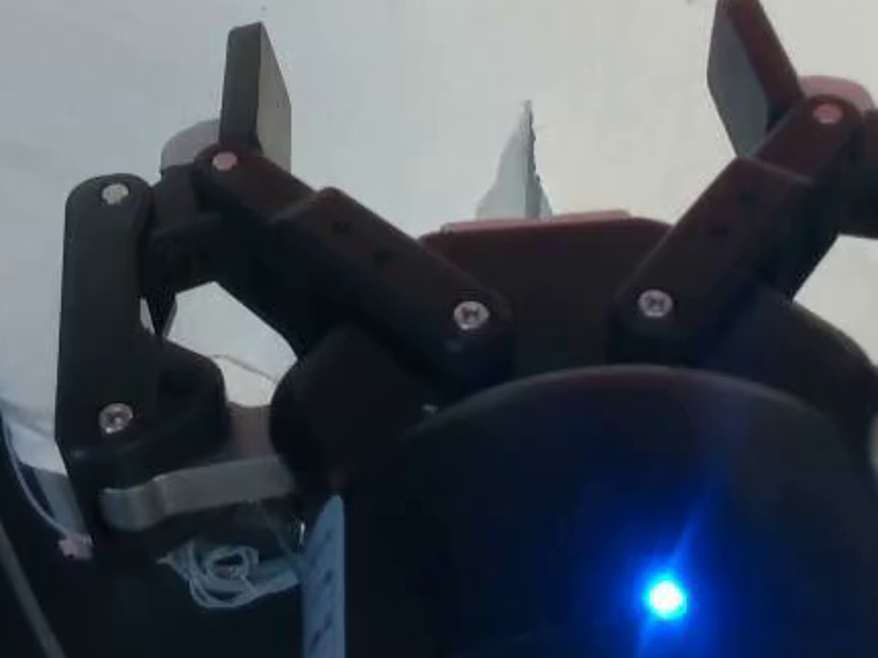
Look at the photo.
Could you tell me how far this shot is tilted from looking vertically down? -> 52°
